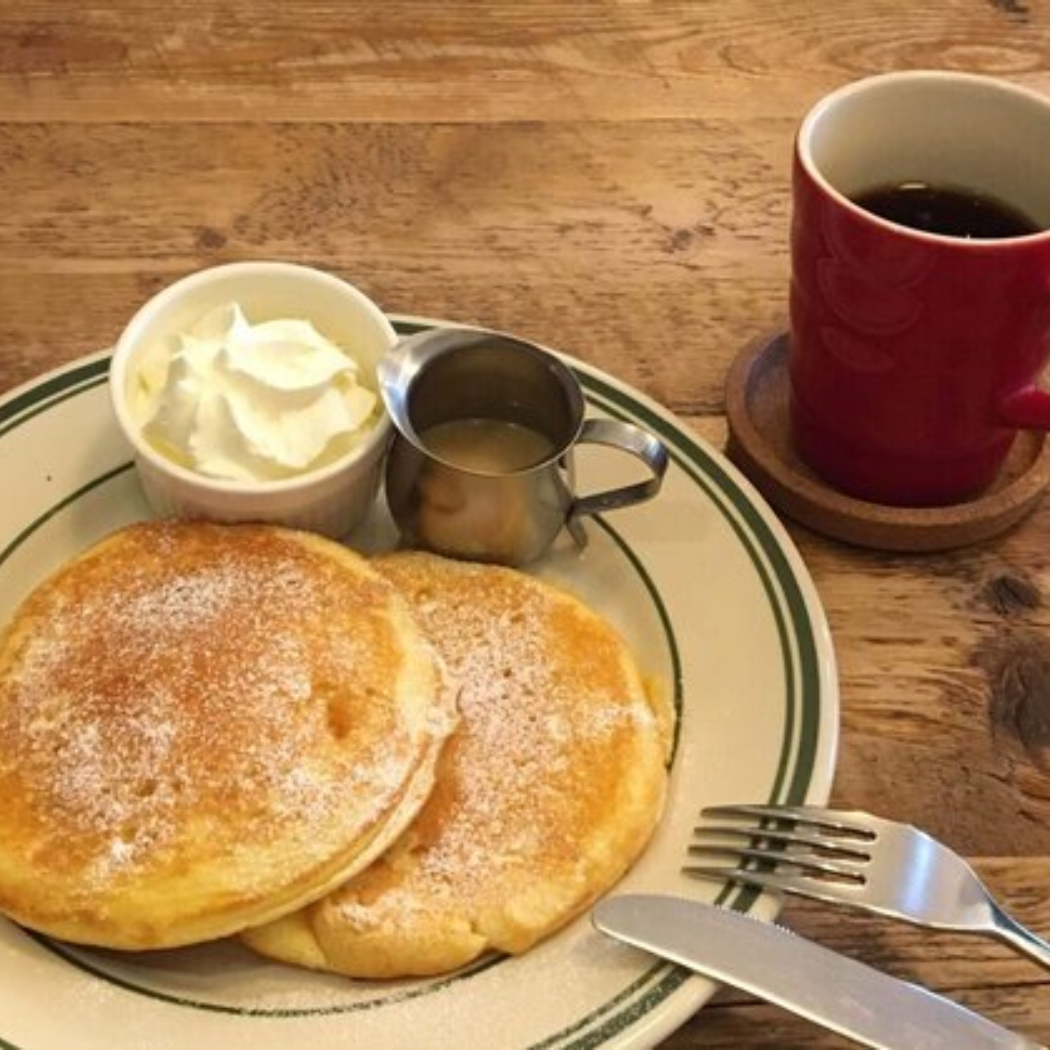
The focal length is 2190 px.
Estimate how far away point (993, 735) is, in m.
0.525
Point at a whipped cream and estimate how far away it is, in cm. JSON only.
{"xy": [251, 397], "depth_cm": 52.7}
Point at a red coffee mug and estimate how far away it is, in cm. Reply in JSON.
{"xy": [948, 294], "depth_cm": 51.2}
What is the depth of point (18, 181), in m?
0.658
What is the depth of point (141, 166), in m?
0.665
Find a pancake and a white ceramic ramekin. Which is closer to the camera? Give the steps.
Pancake: at (191, 738), depth ~ 47.4 cm
White ceramic ramekin: at (261, 301), depth ~ 55.8 cm
Compare the depths: 47.4 < 55.8
Closer to the camera: pancake
